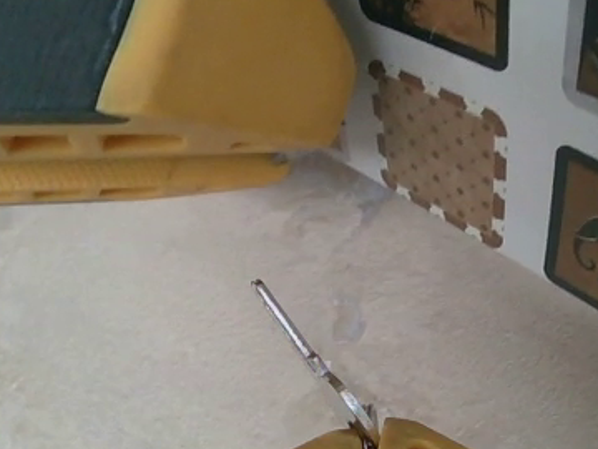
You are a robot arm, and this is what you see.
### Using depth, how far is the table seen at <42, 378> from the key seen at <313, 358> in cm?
~8.8 cm

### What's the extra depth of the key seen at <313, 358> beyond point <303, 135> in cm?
~8.7 cm

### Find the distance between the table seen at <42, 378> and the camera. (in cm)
~20.8 cm

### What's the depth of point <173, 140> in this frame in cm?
~7.7 cm

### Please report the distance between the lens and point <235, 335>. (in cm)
~19.1 cm

